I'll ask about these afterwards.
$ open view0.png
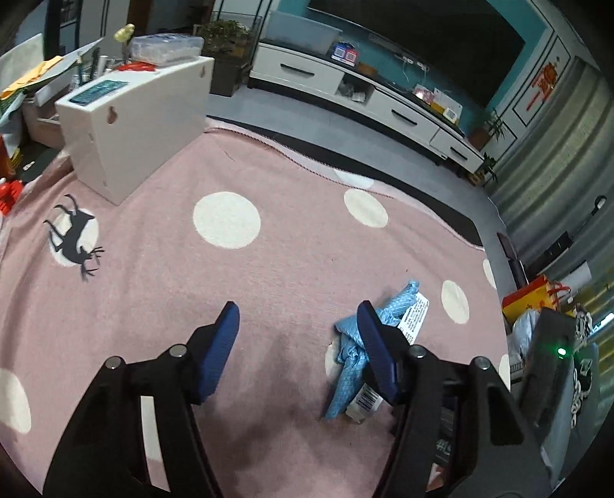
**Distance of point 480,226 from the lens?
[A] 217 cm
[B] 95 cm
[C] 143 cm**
C

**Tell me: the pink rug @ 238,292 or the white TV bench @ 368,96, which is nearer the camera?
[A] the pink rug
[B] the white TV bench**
A

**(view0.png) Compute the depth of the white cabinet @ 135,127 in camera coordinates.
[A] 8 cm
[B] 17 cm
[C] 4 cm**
B

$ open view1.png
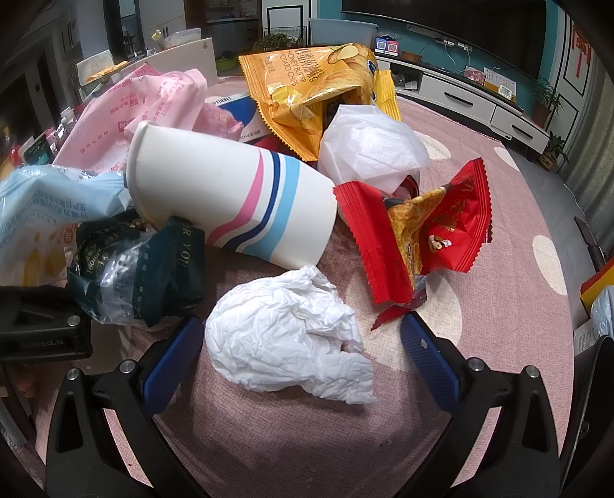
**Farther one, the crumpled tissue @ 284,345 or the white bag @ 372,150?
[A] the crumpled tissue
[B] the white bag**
B

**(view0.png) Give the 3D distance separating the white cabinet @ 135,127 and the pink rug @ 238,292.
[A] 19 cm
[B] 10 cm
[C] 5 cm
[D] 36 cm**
A

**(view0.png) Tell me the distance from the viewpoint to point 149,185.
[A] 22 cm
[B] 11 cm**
A

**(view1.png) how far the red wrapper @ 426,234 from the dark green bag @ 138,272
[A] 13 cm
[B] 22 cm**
A

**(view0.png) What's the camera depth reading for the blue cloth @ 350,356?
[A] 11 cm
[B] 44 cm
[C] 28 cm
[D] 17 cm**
D

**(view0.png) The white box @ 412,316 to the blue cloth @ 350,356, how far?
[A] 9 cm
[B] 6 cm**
B

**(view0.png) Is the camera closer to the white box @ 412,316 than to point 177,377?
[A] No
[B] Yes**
A

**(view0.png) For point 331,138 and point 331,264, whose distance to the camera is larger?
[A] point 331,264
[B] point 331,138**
B

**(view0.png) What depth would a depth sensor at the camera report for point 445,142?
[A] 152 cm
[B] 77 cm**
A

